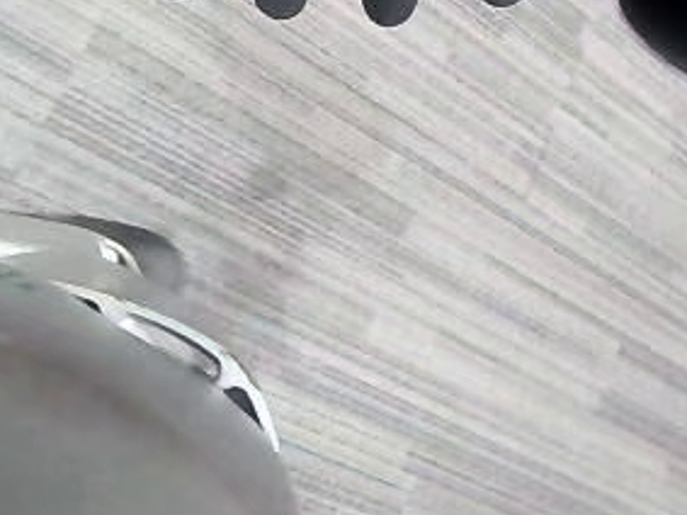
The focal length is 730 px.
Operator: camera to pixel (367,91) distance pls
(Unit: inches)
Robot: 28.1 inches
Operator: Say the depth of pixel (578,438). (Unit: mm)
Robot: 837 millimeters
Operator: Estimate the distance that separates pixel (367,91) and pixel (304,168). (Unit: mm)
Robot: 103 millimeters
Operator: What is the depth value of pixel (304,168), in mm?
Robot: 692 millimeters
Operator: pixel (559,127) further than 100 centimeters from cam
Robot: no
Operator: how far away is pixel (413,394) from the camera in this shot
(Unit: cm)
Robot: 75.6 centimeters
